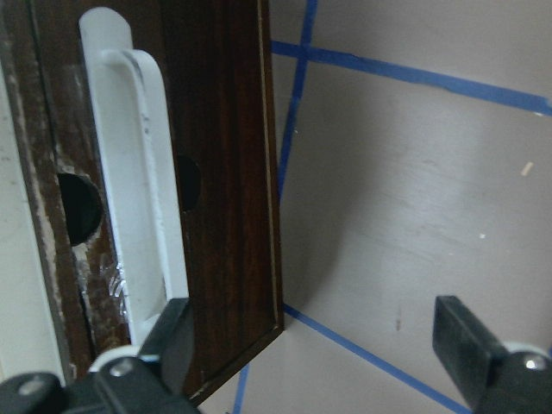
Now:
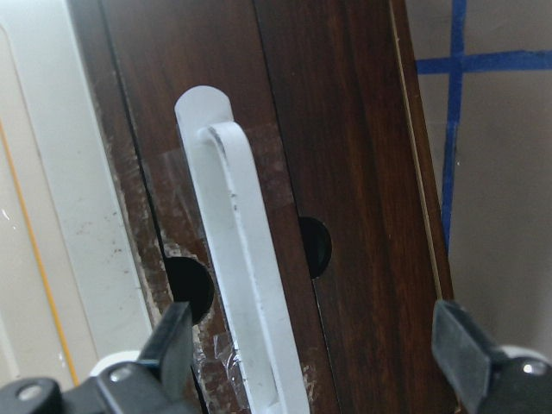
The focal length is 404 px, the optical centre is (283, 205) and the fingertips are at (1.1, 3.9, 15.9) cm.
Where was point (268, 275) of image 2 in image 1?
[169, 197]
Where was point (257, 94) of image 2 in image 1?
[152, 31]
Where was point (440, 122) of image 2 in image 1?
[286, 96]
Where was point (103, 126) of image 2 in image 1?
[4, 19]
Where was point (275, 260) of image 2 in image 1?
[175, 184]
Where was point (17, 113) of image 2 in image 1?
out of view
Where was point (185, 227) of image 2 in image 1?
[80, 145]
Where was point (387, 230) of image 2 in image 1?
[242, 178]
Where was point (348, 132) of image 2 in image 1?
[220, 86]
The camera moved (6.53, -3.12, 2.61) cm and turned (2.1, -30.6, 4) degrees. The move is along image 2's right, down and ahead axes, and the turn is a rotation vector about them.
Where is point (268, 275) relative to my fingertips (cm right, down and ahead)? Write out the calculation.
Match in image 1: (169, 197)
Lens distortion: small
Corrected for the turn = (169, 197) rotated by (-2.1, 30.6, -4) degrees = (390, 212)
Disparity in x = 390 - 268 = 122 px
Pixels from centre = 390 - 283 = 107 px
Depth = (focal length × move right - pixels from centre × move ahead) / disparity = (404 × 6.53 - 107 × 2.61) / 122 = (2638.12 - 279.27) / 122 = 2358.85 / 122 = 19.3 cm
Right of the camera = (x - centre x) × depth / focal length = (268 - 283) × 19.3 / 404 = -0.7 cm
Down from the camera = (y - centre y) × depth / focal length = (275 - 205) × 19.3 / 404 = 3.3 cm
Offset = (right, down, depth) - fingertips = (-0.7, 3.3, 19.3) - (1.1, 3.9, 15.9) = (-1.8, -0.6, 3.4) cm
Between the fingers? no
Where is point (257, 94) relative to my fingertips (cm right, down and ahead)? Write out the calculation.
Match in image 1: (152, 31)
Lens distortion: small
Corrected for the turn = (152, 31) rotated by (-2.1, 30.6, -4) degrees = (363, 55)
Disparity in x = 363 - 257 = 106 px
Pixels from centre = 363 - 283 = 80 px
Depth = (focal length × move right - pixels from centre × move ahead) / disparity = (404 × 6.53 - 80 × 2.61) / 106 = (2638.12 - 208.8) / 106 = 2429.32 / 106 = 22.9 cm
Right of the camera = (x - centre x) × depth / focal length = (257 - 283) × 22.9 / 404 = -1.5 cm
Down from the camera = (y - centre y) × depth / focal length = (94 - 205) × 22.9 / 404 = -6.3 cm
Offset = (right, down, depth) - fingertips = (-1.5, -6.3, 22.9) - (1.1, 3.9, 15.9) = (-2.6, -10.2, 7.0) cm
Between the fingers? no
